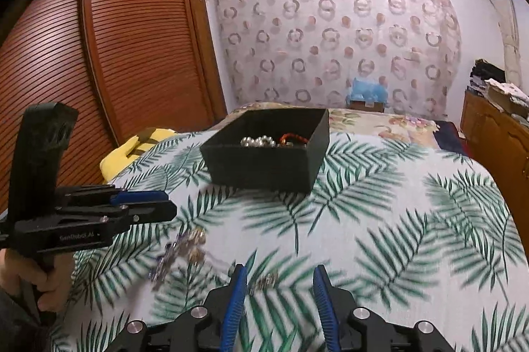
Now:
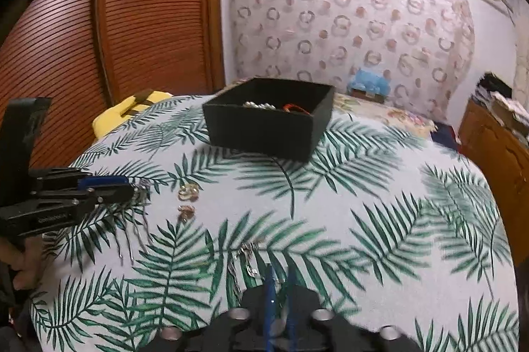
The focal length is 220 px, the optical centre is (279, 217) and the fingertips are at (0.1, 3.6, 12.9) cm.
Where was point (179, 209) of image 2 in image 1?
[188, 254]
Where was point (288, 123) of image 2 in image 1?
[284, 158]
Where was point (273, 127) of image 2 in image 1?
[271, 163]
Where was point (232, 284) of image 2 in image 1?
[245, 329]
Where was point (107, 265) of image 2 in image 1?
[125, 309]
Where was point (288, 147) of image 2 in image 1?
[288, 181]
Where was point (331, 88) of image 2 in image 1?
[325, 112]
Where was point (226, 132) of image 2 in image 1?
[226, 172]
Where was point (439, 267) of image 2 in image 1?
[449, 282]
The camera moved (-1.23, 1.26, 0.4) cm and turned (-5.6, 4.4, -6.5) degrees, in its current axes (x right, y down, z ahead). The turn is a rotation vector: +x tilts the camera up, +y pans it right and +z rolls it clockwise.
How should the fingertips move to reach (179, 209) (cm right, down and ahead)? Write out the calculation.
Match in image 1: (188, 254)
Lens distortion: small
Corrected for the turn = (188, 254) rotated by (5.6, -4.4, 6.5) degrees = (166, 221)
Shift in x = 166 − 179 = -13 px
Pixels from centre = 166 − 279 = -113 px
Depth = (focal length × move right − pixels from centre × move ahead) ÷ shift = (220 × (-1.23) − (-113) × 0.4) ÷ (-13) = (-270.6 − (-45.2)) ÷ (-13) = -225.4 ÷ (-13) = 17.3 cm
Right of the camera ≈ -8.6 cm
Down from the camera ≈ -0.7 cm
Offset = (right, down, depth) − fingertips = (-8.6, -0.7, 17.3) − (0.1, 3.6, 12.9) = (-8.7, -4.3, 4.4) cm
Between the fingers? no
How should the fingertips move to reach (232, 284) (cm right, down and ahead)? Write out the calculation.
Match in image 1: (245, 329)
Lens distortion: too large to triangulate
Depth ≈ 14.0 cm
Right of the camera ≈ -3.2 cm
Down from the camera ≈ 4.5 cm
Offset = (right, down, depth) − fingertips = (-3.2, 4.5, 14.0) − (0.1, 3.6, 12.9) = (-3.3, 0.9, 1.1) cm
Between the fingers? maybe
